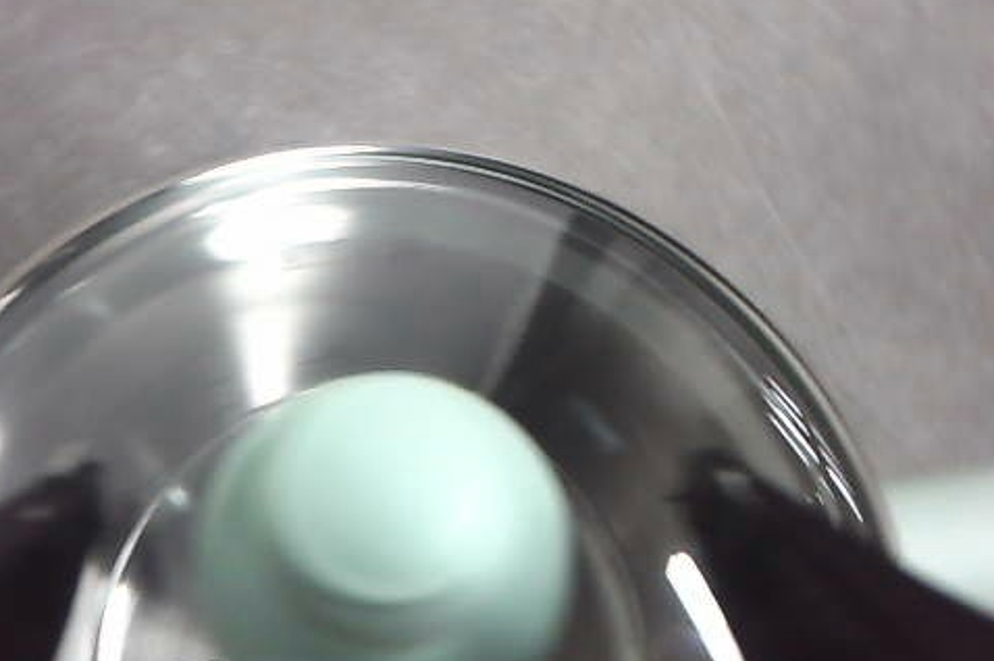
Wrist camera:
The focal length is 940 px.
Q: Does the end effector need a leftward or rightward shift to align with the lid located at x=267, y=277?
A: left
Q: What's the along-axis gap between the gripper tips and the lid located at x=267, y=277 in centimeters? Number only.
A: 5.9
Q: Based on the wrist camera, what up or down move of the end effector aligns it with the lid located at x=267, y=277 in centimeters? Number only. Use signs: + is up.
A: 0.6
